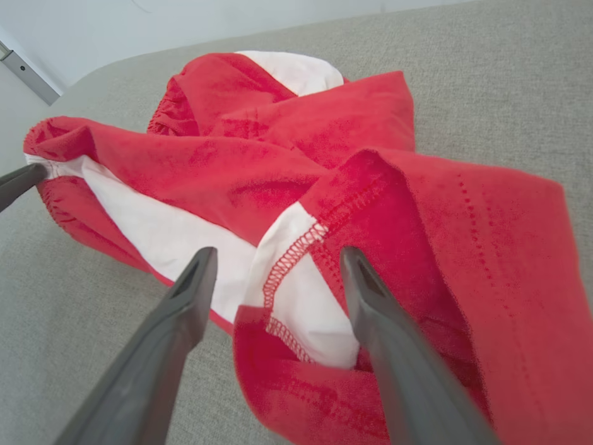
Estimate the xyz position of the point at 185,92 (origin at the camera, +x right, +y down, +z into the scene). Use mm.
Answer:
(-75, -87, 205)

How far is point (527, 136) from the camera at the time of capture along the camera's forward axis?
0.155 meters

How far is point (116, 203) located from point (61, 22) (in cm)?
79.1

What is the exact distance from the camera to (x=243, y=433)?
133 millimetres

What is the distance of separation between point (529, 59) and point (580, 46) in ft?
0.102

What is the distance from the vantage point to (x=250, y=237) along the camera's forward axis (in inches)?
5.09

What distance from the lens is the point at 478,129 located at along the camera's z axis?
166 millimetres

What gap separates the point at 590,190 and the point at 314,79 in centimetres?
15.4

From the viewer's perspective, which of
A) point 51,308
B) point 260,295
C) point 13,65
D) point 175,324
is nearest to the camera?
point 175,324

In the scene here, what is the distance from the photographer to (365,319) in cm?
8.0

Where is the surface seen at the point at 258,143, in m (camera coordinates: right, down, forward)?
(-0.017, -0.035, 0.136)

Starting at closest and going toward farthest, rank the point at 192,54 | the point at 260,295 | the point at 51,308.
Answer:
the point at 260,295, the point at 51,308, the point at 192,54

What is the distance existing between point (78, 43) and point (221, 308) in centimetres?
87.3

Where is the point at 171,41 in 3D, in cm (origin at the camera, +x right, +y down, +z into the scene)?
(-25.1, -36.3, 60.6)

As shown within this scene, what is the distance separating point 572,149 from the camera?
0.475ft

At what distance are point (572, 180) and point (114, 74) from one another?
0.496m

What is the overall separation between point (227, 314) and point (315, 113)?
0.340 feet

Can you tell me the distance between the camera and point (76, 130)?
16.4 cm

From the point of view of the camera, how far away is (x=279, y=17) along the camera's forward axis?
19.44 inches

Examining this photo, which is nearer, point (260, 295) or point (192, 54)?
point (260, 295)

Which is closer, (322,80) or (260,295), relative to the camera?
(260,295)

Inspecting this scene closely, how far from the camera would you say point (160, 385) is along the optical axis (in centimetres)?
6.3

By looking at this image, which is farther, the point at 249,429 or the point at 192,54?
the point at 192,54
